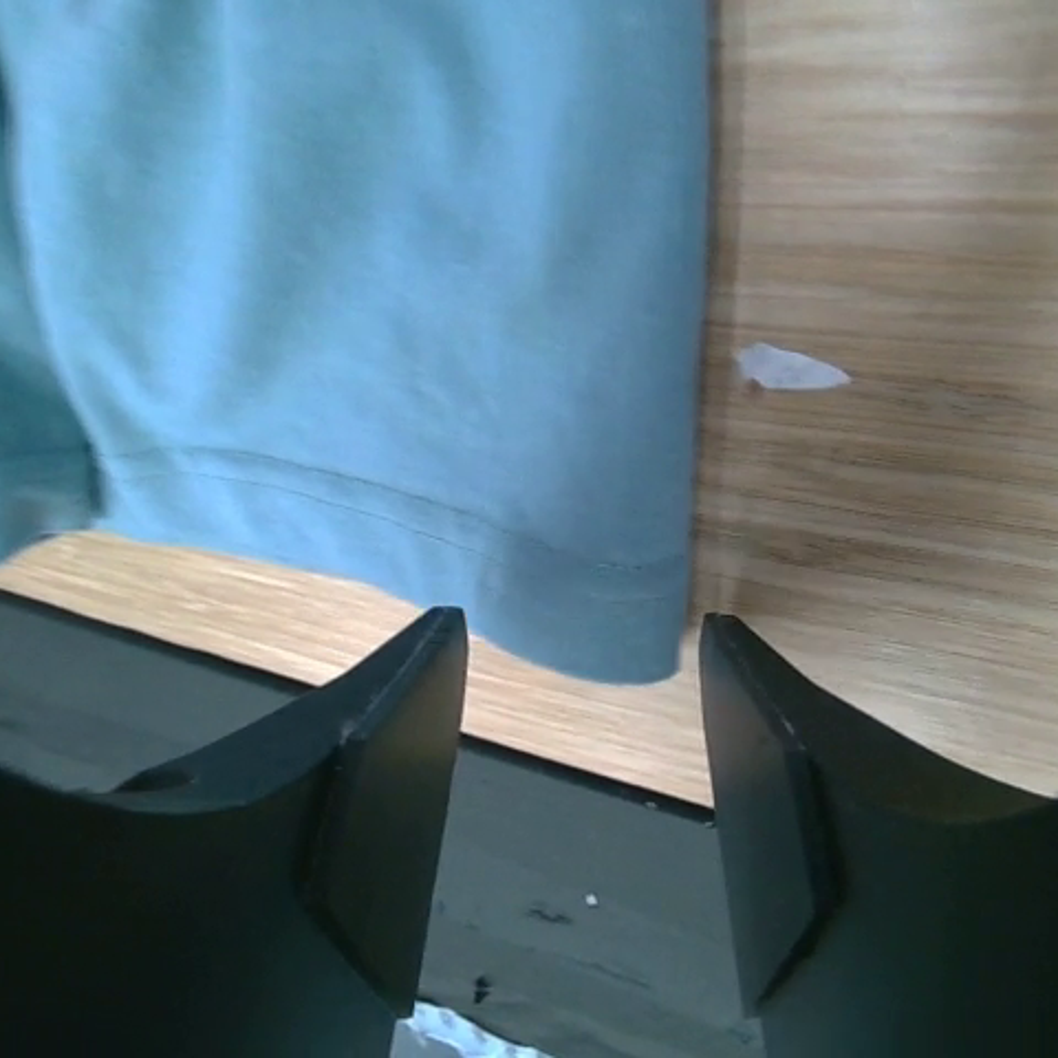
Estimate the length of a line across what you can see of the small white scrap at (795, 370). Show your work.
True span ≈ 1.7 cm
Endpoints: (738, 363), (849, 377)
Span in pixels = sqrt((849 - 738)^2 + (377 - 363)^2) = 112 px
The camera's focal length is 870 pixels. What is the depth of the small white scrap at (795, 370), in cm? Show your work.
Distance from the camera = focal length * true span / span in pixels = 870 * 1.7 / 112 = 13.2 cm
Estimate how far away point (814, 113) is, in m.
0.112
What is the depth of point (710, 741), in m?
0.138
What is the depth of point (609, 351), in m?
0.132
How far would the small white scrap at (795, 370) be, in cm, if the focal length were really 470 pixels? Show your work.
Distance from the camera = focal length * true span / span in pixels = 470 * 1.7 / 112 = 7.1 cm
